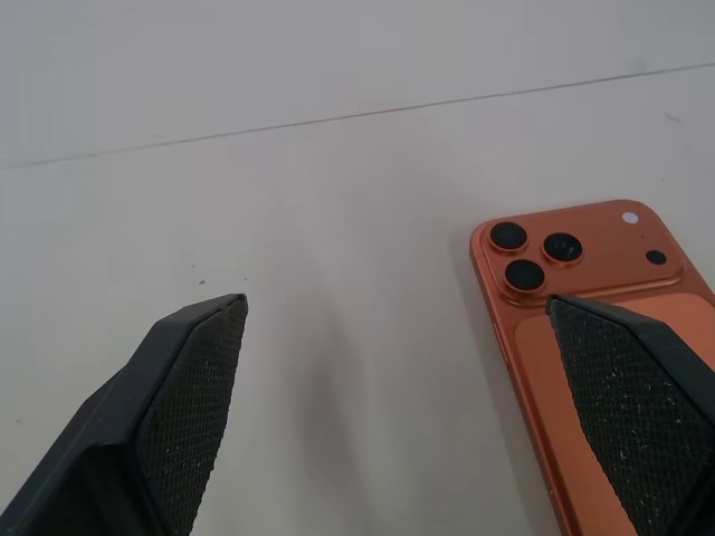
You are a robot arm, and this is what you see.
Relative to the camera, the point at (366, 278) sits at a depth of 182 mm.
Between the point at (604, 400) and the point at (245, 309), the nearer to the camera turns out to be the point at (604, 400).
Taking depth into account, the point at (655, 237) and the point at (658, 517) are 136 mm apart.
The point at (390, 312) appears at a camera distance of 175 mm.
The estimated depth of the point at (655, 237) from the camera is 169 mm.
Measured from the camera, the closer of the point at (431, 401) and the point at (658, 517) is the point at (658, 517).
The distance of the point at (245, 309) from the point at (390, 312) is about 81 mm.
